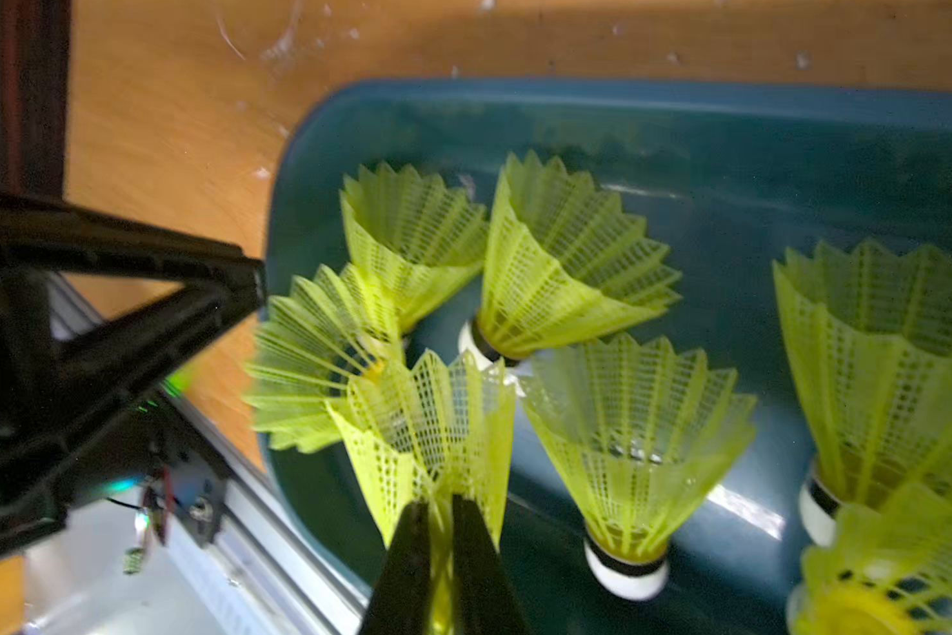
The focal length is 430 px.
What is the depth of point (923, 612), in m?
0.10
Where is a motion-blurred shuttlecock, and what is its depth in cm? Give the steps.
Pixel: (415, 229)
Endpoints: (375, 170), (457, 289)
Size in pixels = √((457 - 375)² + (289 - 170)²) = 145 px
True size ≈ 5.5 cm
Depth = focal length · true size / size in pixels = 430 · 5.5 / 145 = 16.3 cm
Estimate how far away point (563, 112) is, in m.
0.11
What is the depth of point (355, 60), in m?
0.23
